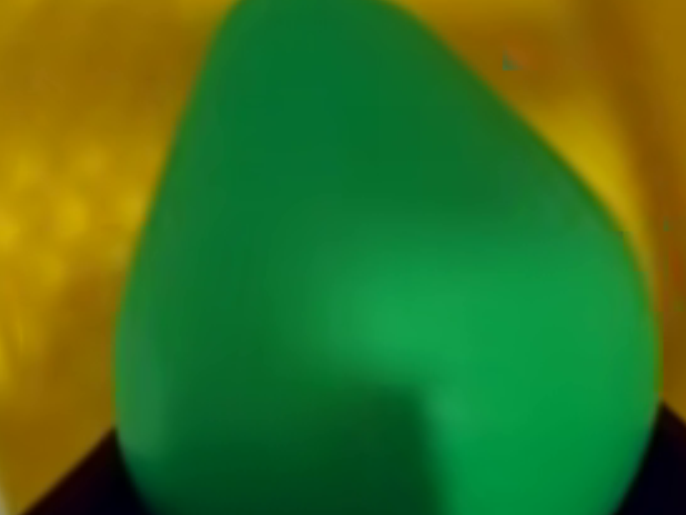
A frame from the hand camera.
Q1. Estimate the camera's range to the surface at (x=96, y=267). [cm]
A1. 25.5 cm.

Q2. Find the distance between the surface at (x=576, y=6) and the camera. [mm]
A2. 271 mm.

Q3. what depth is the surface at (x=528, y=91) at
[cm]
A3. 27.9 cm.

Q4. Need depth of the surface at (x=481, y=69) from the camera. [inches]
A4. 11.1 in.

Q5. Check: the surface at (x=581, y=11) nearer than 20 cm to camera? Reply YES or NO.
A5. NO.

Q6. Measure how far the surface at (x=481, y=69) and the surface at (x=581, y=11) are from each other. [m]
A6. 0.035 m.

